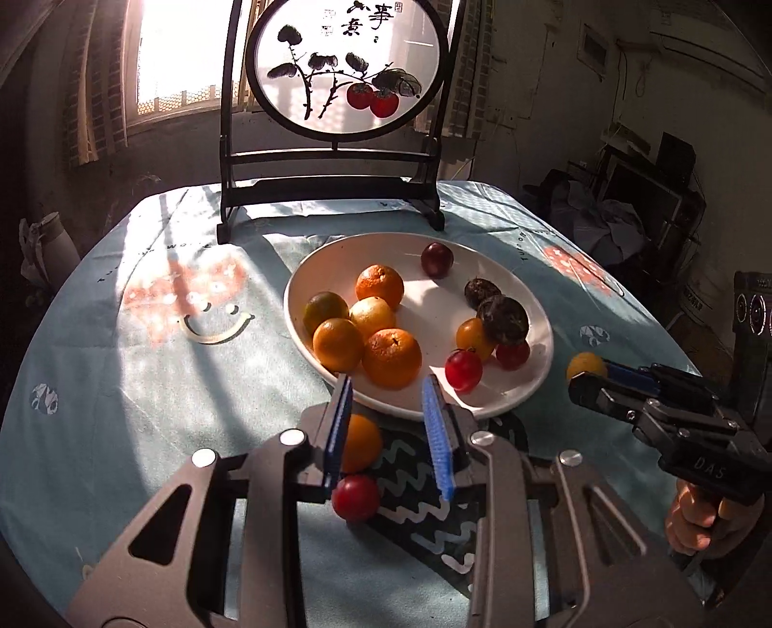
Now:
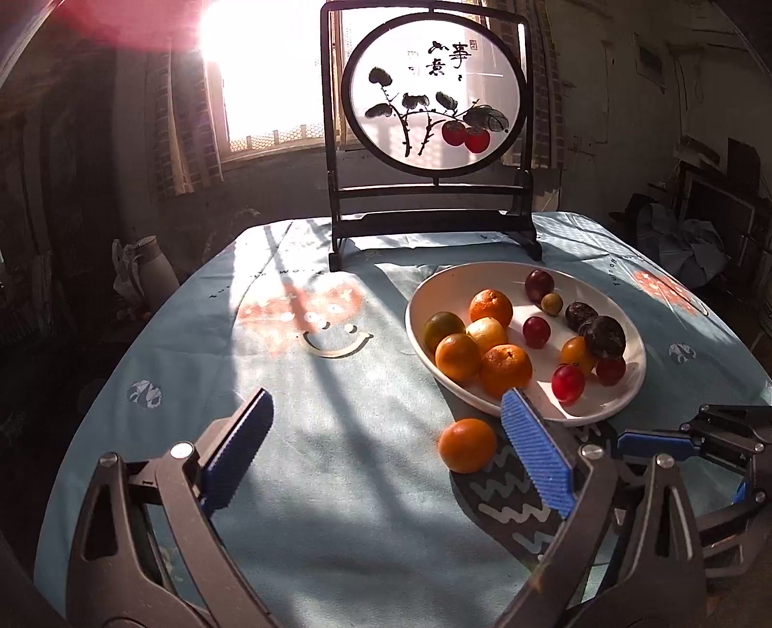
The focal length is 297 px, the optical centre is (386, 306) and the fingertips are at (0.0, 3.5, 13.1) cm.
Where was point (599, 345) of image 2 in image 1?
[499, 328]
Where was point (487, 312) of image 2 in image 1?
[373, 290]
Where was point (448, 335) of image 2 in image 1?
[327, 319]
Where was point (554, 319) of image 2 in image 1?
[451, 296]
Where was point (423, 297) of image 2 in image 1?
[306, 273]
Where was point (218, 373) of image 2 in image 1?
[105, 368]
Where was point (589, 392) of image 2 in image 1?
[489, 378]
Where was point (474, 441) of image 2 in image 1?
[360, 436]
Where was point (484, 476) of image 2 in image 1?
[373, 474]
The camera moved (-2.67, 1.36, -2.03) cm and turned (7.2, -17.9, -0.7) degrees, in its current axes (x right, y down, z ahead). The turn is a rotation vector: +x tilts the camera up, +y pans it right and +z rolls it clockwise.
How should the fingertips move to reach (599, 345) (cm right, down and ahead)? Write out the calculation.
Match in image 1: (499, 328)
Lens distortion: too large to triangulate
Depth ≈ 19.7 cm
Right of the camera ≈ 17.6 cm
Down from the camera ≈ 3.2 cm
Offset = (right, down, depth) − fingertips = (17.6, 3.2, 19.7) − (0.0, 3.5, 13.1) = (17.6, -0.3, 6.6) cm
Between the fingers? no
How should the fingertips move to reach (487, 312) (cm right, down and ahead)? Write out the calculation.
Match in image 1: (373, 290)
Lens distortion: too large to triangulate
Depth ≈ 27.6 cm
Right of the camera ≈ 9.8 cm
Down from the camera ≈ 0.6 cm
Offset = (right, down, depth) − fingertips = (9.8, 0.6, 27.6) − (0.0, 3.5, 13.1) = (9.8, -2.9, 14.5) cm
Between the fingers? no
